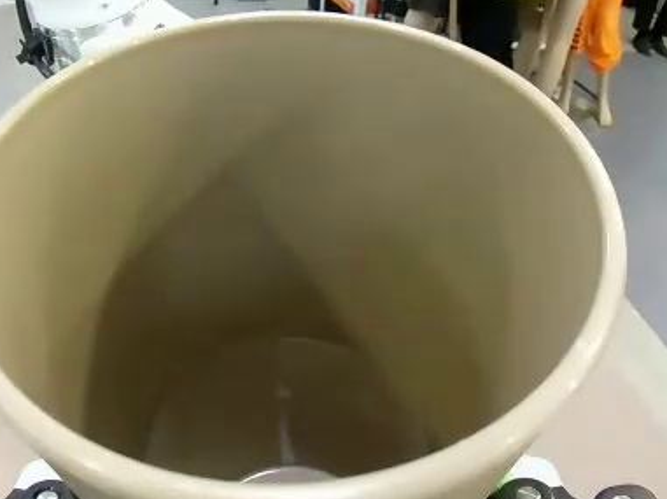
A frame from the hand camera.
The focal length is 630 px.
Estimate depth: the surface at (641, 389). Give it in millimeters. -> about 1633 millimeters
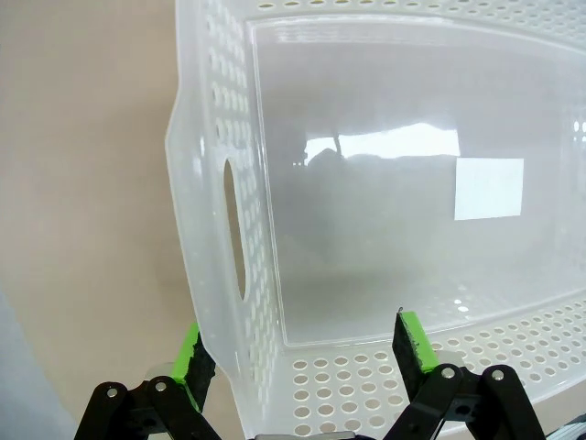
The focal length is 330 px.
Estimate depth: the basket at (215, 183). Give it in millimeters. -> about 99 millimeters
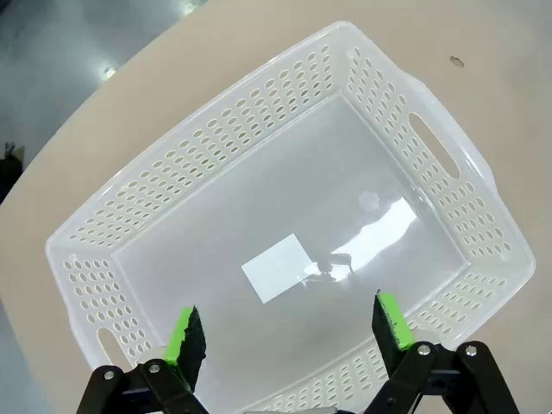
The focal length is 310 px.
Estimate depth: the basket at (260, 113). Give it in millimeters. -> about 223 millimeters
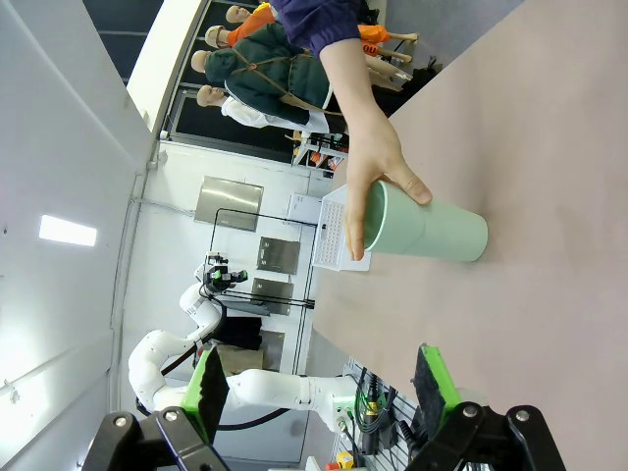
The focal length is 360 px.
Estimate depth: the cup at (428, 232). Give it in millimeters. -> about 406 millimeters
